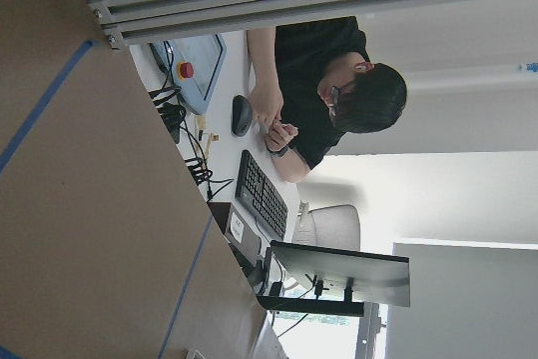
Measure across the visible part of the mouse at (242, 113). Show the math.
Real size: about 9.9 cm
Opposite edges: (242, 96), (242, 135)
Size in pixels = 135 - 96 = 39 px
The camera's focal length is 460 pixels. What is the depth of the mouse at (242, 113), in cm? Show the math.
Depth = focal length * real size / size in pixels = 460 * 9.9 / 39 = 116.8 cm
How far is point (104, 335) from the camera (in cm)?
60.0
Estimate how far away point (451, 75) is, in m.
2.257
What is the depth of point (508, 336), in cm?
244.2
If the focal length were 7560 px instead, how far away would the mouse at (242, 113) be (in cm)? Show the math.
Depth = focal length * real size / size in pixels = 7560 * 9.9 / 39 = 1919.1 cm
